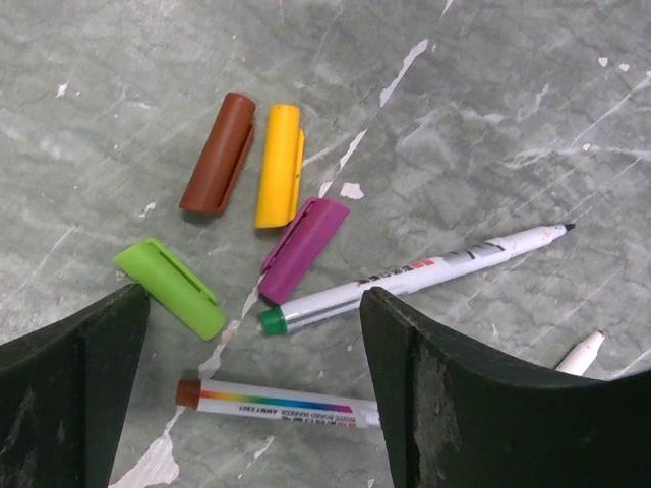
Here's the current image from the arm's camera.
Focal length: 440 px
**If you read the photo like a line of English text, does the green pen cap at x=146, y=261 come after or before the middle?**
before

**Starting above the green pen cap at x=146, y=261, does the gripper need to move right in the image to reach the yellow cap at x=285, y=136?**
yes

